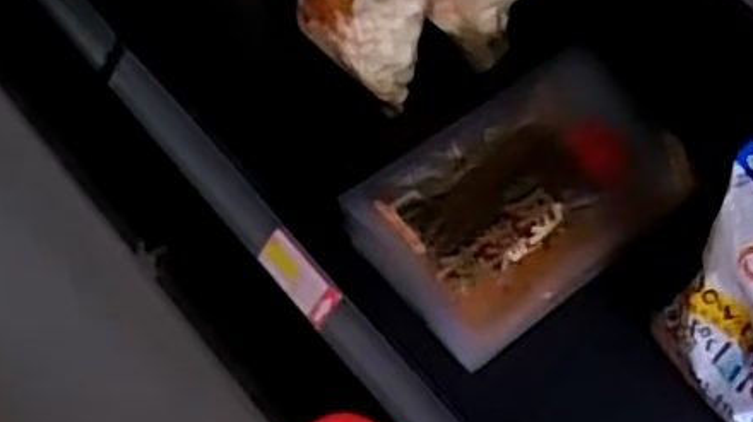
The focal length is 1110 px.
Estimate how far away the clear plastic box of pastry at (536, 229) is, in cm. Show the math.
Opposite edges: (398, 294), (633, 102)
True span ≈ 25.9 cm
Apparent span = √((633 - 398)² + (294 - 102)²) = 303 px
Distance from the camera = focal length × true span / apparent span = 1110 × 25.9 / 303 = 94.9 cm
